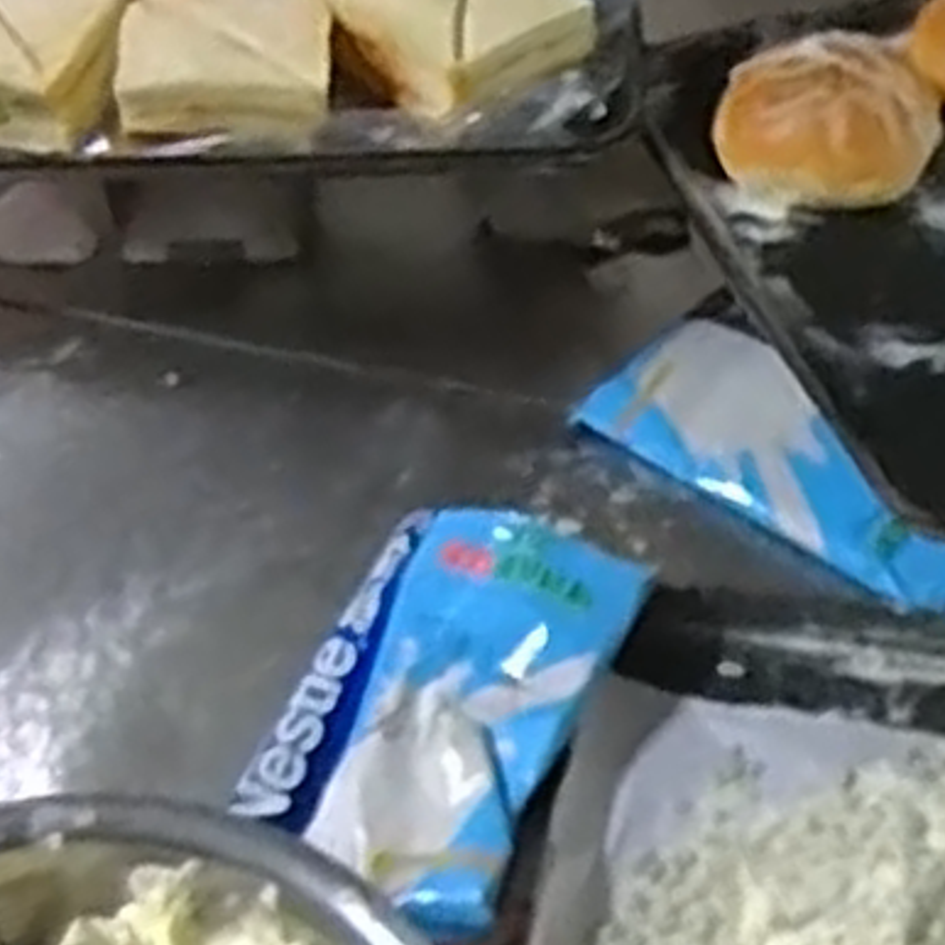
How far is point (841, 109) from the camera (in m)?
0.885
